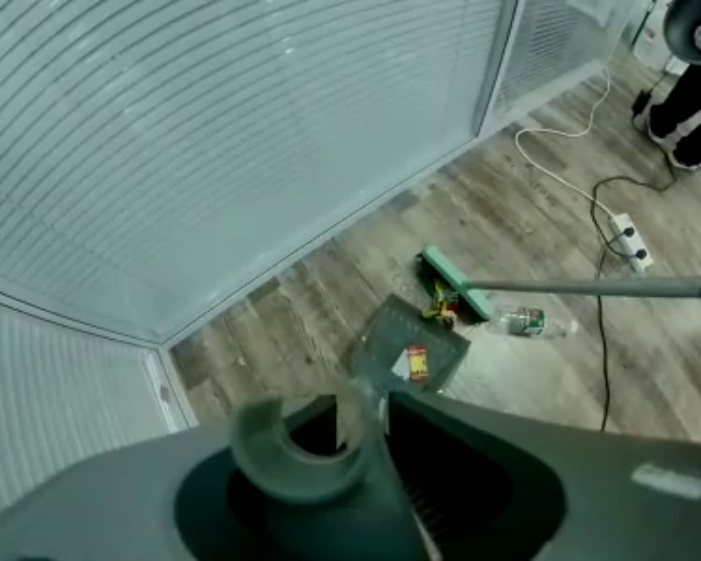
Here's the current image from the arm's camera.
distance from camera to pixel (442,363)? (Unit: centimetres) About 66.9 cm from the camera.
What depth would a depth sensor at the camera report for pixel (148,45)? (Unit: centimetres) Roughly 23.4 cm from the viewpoint.
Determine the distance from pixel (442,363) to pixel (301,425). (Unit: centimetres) That's roughly 65.3 cm.
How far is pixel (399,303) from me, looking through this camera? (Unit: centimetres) Looks like 73.4 cm.
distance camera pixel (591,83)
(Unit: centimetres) About 100.7 cm.
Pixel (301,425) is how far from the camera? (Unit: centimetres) Its depth is about 8.4 cm.
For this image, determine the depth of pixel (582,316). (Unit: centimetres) Roughly 66.9 cm from the viewpoint.
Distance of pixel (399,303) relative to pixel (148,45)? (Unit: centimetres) About 71.4 cm.
